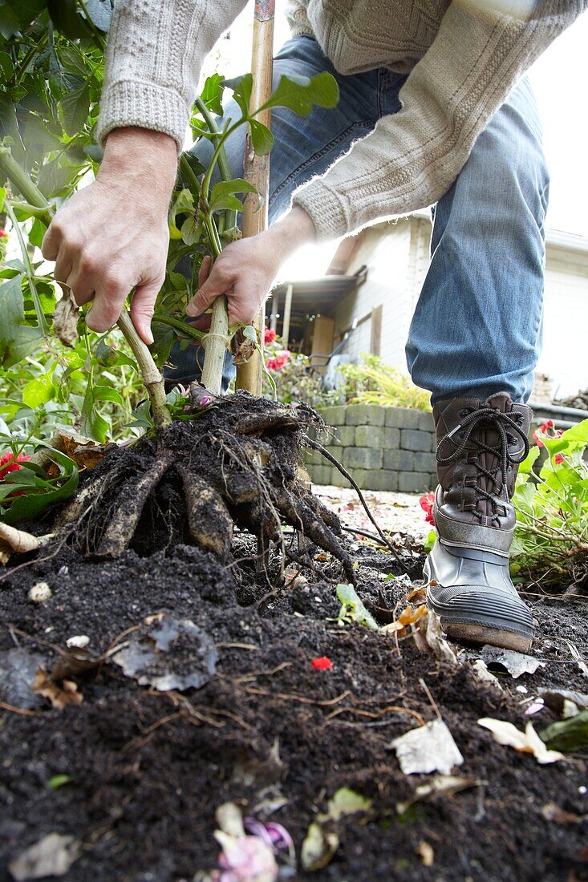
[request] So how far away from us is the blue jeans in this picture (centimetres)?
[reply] 87.6 centimeters
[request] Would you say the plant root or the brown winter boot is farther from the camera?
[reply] the brown winter boot
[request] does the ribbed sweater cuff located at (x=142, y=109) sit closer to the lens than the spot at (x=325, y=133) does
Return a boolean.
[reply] true
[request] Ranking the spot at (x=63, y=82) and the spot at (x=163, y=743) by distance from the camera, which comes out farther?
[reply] the spot at (x=63, y=82)
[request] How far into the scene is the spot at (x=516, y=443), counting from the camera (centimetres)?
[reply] 86.1 centimeters
